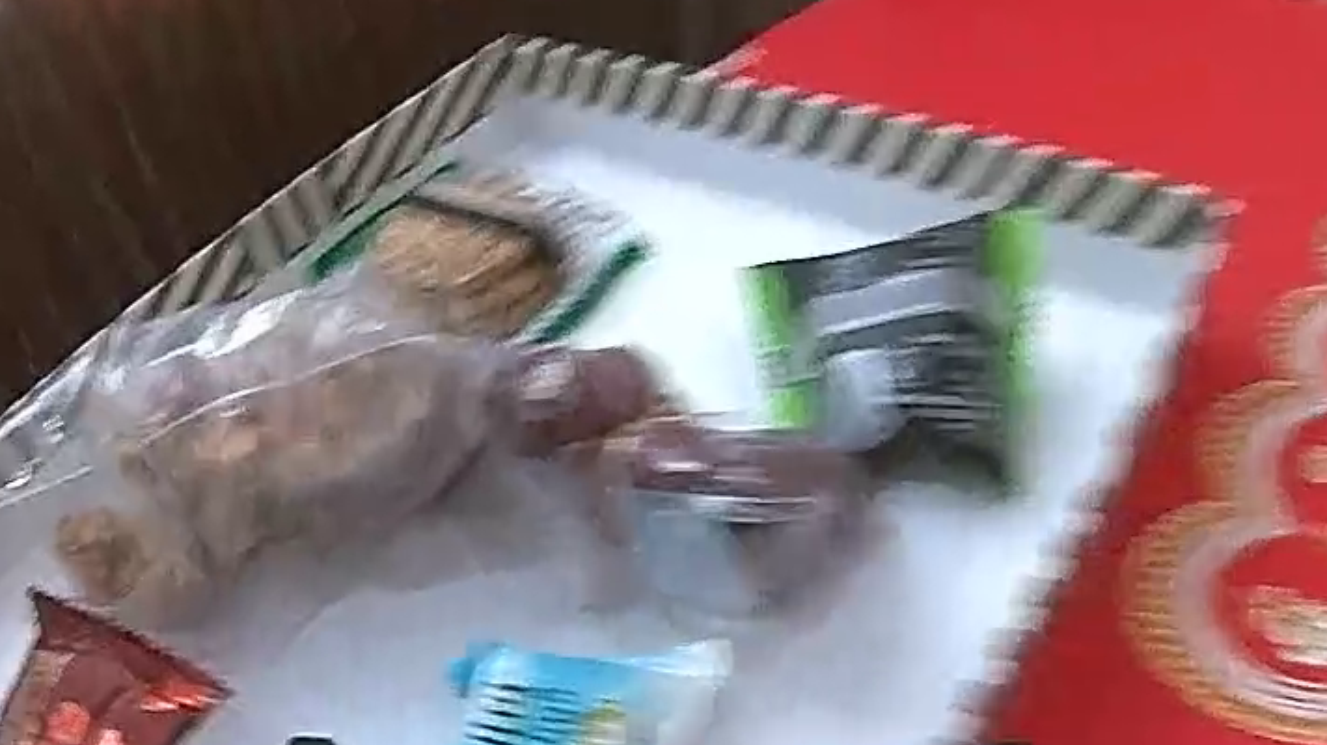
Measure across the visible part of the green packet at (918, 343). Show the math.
True size ≈ 5.9 cm
Endpoints: (757, 332), (1030, 352)
Size in pixels = √((1030 - 757)² + (352 - 332)²) = 274 px
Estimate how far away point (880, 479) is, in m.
0.235
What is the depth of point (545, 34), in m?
0.596
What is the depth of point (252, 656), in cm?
22.8
